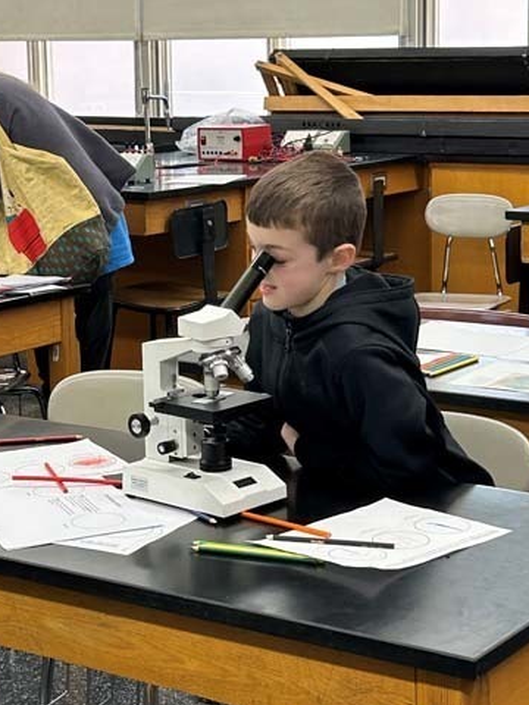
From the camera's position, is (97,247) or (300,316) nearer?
(300,316)

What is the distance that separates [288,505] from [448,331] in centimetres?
146

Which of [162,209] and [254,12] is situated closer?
[162,209]

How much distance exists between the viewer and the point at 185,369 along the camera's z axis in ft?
6.62

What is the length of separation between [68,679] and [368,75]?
13.9 ft

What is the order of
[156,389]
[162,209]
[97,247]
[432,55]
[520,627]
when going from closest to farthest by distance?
[520,627], [156,389], [97,247], [162,209], [432,55]

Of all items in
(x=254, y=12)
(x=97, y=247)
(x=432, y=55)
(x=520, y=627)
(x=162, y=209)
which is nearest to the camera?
(x=520, y=627)

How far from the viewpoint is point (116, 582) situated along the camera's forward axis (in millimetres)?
1706

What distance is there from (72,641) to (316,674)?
0.35 m

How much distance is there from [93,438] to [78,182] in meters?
1.79

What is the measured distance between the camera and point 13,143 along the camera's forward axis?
13.2ft

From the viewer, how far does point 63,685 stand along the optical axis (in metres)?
3.17

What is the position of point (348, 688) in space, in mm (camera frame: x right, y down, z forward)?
(88, 350, 1569)

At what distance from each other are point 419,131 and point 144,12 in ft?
7.62

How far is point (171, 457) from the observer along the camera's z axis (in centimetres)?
200

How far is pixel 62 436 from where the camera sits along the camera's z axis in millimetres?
2368

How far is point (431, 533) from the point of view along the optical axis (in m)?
1.83

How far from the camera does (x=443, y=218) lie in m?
5.80

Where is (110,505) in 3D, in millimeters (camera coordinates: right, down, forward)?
(-206, 206, 2004)

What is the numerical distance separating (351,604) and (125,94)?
724 cm

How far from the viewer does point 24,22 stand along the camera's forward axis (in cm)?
865

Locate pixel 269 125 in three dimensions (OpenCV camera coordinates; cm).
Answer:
(2, -103, 678)

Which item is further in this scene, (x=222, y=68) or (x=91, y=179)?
(x=222, y=68)
